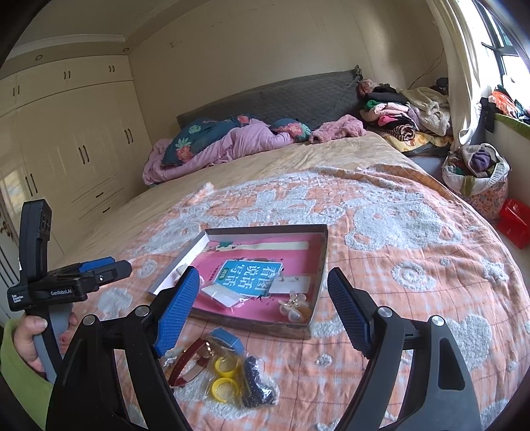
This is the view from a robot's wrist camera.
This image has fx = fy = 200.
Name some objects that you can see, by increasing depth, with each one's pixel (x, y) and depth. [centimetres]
dark red strap: [175, 380]; 18.4 cm
yellow ring: [215, 386]; 18.7 cm
clear plastic packet: [239, 379]; 19.5 cm
white card: [224, 296]; 30.5 cm
white card: [281, 284]; 31.6 cm
pink shallow box: [301, 250]; 39.6 cm
folded clothes pile: [386, 110]; 117.6 cm
purple blanket: [256, 137]; 147.5 cm

